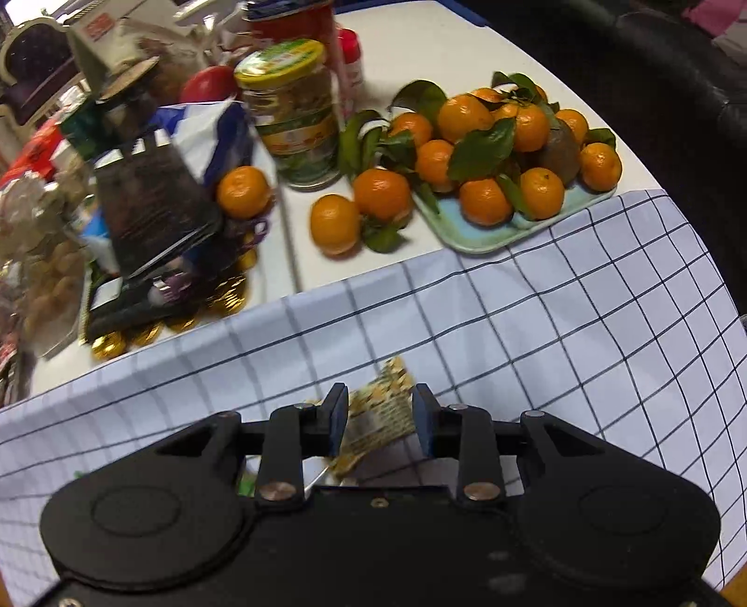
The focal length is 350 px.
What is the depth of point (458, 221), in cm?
25.8
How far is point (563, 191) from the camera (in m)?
0.23
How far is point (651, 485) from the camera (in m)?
0.05
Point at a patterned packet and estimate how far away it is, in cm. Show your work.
Location: (378, 416)
Edge pixels: (352, 391), (386, 445)
Span in the image = sqrt((386 - 352)^2 + (445 - 391)^2) = 64 px
True span ≈ 3.7 cm
Distance from the camera = focal length * true span / span in the image = 350 * 3.7 / 64 = 20.2 cm
